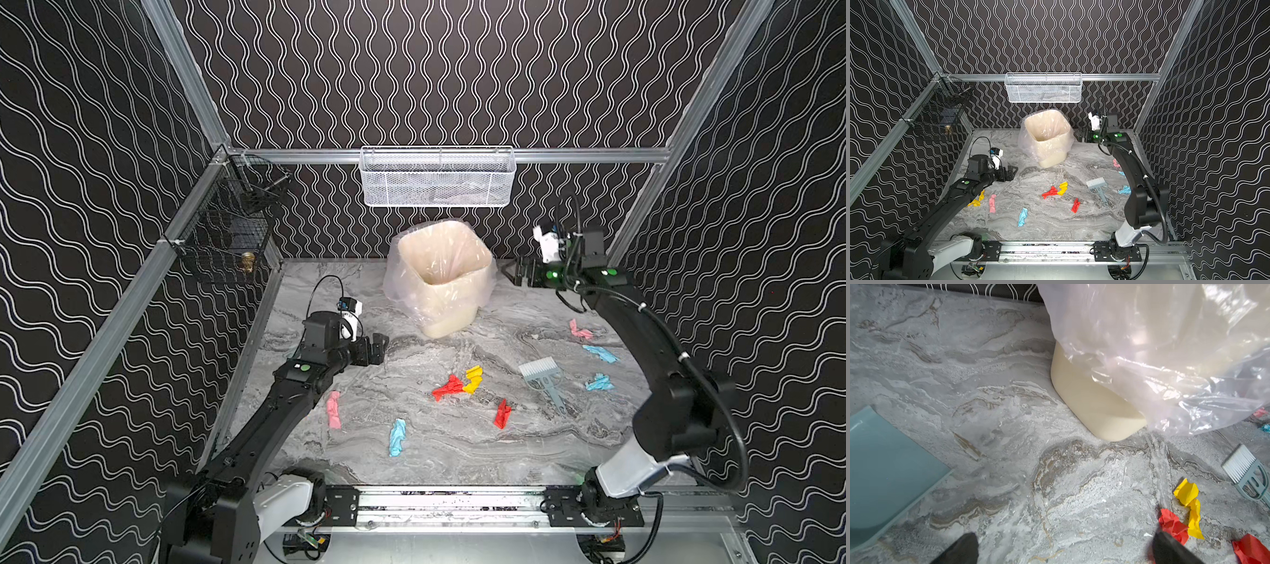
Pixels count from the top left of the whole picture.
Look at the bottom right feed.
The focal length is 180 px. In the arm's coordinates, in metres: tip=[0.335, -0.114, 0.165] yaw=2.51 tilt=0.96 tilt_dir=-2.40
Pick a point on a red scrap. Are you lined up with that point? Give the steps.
Red scrap: at (1175, 525)
Spot straight below the gripper: (1031, 542)
Offset right in the image ≈ 0.222 m
Offset up in the image ≈ 0.019 m
Image right, in the arm's axes = (cos(yaw), sin(yaw)) = (cos(2.51), sin(2.51)) = (-0.807, 0.590)
Image up, in the arm's axes = (-sin(yaw), cos(yaw)) = (-0.590, -0.807)
Move = offset right · image right + offset up · image up = 0.222 · (-0.807, 0.590) + 0.019 · (-0.590, -0.807) = (-0.190, 0.116) m
Goal = tip + move = (0.335, -0.114) + (-0.190, 0.116) = (0.145, 0.002) m
Distance to move = √((-0.190)² + 0.116²) = 0.223 m
Lined up (within 0.02 m)? 0.223 ≥ 0.02, so no
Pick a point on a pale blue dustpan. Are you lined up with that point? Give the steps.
Pale blue dustpan: at (864, 472)
Spot straight below the gripper: (1031, 542)
Offset right in the image ≈ -0.192 m
Offset up in the image ≈ 0.068 m
Image right, in the arm's axes = (cos(yaw), sin(yaw)) = (cos(2.51), sin(2.51)) = (-0.807, 0.590)
Image up, in the arm's axes = (-sin(yaw), cos(yaw)) = (-0.590, -0.807)
Move = offset right · image right + offset up · image up = -0.192 · (-0.807, 0.590) + 0.068 · (-0.590, -0.807) = (0.115, -0.168) m
Goal = tip + move = (0.335, -0.114) + (0.115, -0.168) = (0.450, -0.282) m
Distance to move = √(0.115² + (-0.168)²) = 0.204 m
Lined up (within 0.02 m)? 0.204 ≥ 0.02, so no
